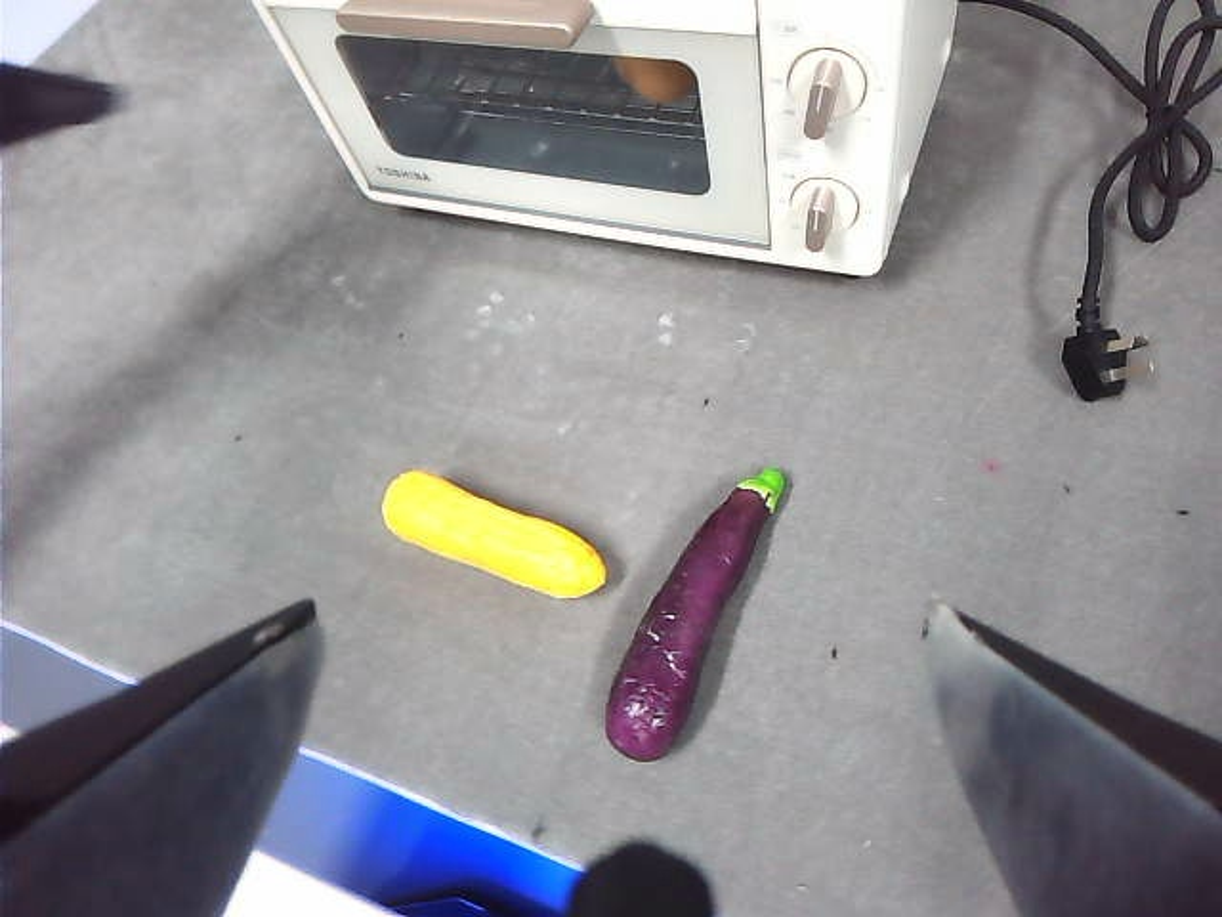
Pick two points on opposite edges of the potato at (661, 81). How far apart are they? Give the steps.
True span ≈ 3.8 cm
Opposite edges: (623, 78), (695, 85)
Apparent span = √((695 - 623)² + (85 - 78)²) = 72 px
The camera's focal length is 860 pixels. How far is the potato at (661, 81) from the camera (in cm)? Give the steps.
Depth = focal length × true span / apparent span = 860 × 3.8 / 72 = 45.4 cm
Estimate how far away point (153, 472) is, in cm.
54.3
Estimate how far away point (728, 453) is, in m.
0.483
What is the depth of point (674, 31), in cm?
40.3
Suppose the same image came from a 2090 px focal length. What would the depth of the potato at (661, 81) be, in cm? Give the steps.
Depth = focal length × true span / apparent span = 2090 × 3.8 / 72 = 110.3 cm
